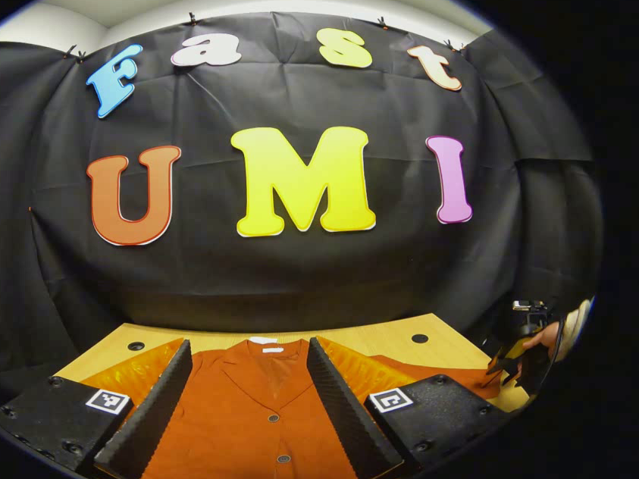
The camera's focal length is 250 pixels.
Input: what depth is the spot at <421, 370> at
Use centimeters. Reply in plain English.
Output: The estimated depth of the spot at <421, 370> from the camera is 41.9 cm.
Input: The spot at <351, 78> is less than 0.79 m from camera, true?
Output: yes
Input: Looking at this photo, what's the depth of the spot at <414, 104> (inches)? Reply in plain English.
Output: The camera sees the spot at <414, 104> at a depth of 22.4 in.
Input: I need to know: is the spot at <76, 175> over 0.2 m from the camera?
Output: yes
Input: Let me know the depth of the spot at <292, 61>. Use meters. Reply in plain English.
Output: From the lens, the spot at <292, 61> is about 0.511 m away.
